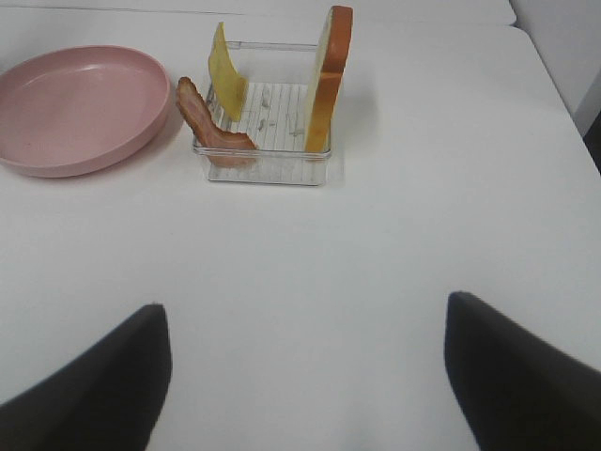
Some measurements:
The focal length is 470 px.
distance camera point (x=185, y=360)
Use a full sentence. Looking through the camera, point (x=185, y=360) is about 35.7 cm away.
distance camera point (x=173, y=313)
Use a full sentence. Looking through the camera, point (x=173, y=313) is about 38.2 cm away.
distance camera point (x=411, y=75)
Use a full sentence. Looking through the camera, point (x=411, y=75) is about 59.6 cm away.
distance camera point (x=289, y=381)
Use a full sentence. Looking through the camera, point (x=289, y=381) is about 34.7 cm away.
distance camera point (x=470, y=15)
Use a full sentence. Looking through the camera, point (x=470, y=15) is about 69.0 cm away.
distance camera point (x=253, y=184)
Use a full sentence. Looking through the camera, point (x=253, y=184) is about 47.5 cm away.
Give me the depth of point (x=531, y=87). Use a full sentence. In this image, the depth of point (x=531, y=87) is roughly 58.0 cm.
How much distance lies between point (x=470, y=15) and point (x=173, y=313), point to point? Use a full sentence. The distance separating point (x=470, y=15) and point (x=173, y=313) is roughly 59.3 cm.
